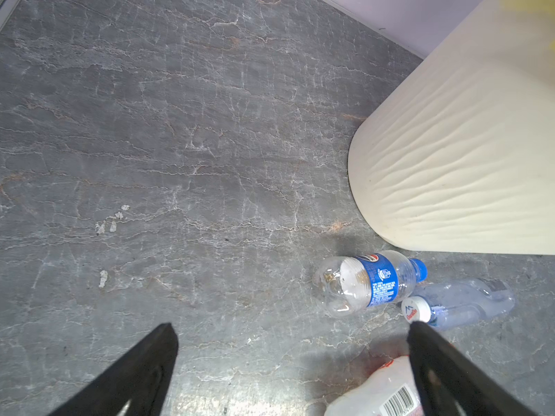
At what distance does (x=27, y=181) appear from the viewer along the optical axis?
23.8 centimetres

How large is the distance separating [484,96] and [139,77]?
1.136ft

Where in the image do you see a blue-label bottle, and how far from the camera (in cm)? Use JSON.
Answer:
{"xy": [370, 283], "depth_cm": 25.9}

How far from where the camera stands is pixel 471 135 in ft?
0.572

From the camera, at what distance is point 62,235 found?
0.238 metres

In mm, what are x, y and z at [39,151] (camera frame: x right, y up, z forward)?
(-238, 53, 245)

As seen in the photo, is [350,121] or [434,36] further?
[434,36]

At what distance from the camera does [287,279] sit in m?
0.293

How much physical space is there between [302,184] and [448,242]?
0.185m

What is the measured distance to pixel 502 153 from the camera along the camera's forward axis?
16.0cm

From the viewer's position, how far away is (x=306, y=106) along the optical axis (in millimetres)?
350

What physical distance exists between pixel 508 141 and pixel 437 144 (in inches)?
2.08

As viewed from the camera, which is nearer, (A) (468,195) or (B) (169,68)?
(A) (468,195)

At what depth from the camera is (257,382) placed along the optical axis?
26.3 cm

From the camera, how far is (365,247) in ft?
1.102

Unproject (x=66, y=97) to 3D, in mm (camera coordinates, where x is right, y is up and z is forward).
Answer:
(-226, 111, 261)

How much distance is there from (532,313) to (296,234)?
48.6cm

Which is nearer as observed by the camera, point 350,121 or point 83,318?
point 83,318
